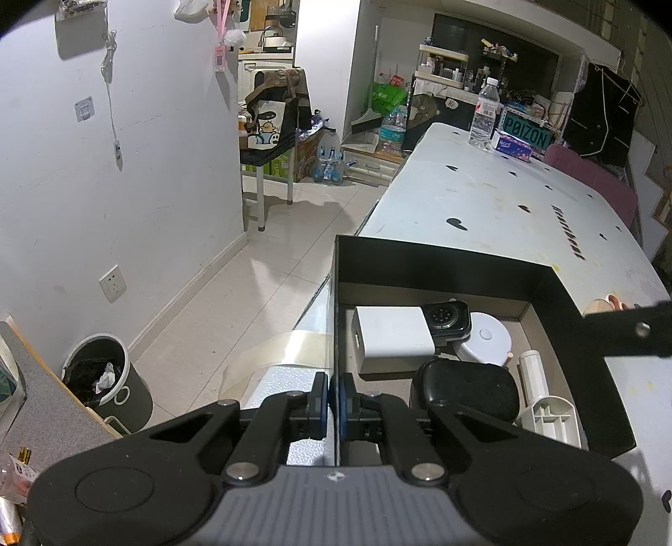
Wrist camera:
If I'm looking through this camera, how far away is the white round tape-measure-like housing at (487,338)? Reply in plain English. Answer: About 9.1 inches from the camera.
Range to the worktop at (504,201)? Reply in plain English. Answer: That's 19.4 inches.
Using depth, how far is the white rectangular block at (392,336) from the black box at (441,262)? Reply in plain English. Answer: Roughly 2.9 inches in a straight line.
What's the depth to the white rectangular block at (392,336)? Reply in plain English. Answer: I'd estimate 8.2 inches.
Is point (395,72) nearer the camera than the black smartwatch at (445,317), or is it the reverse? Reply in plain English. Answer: It's the black smartwatch at (445,317).
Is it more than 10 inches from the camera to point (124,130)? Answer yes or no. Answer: Yes
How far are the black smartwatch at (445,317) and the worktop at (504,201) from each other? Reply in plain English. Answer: It's about 15.6 inches.
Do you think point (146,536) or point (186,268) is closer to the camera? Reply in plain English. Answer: Point (146,536) is closer to the camera.
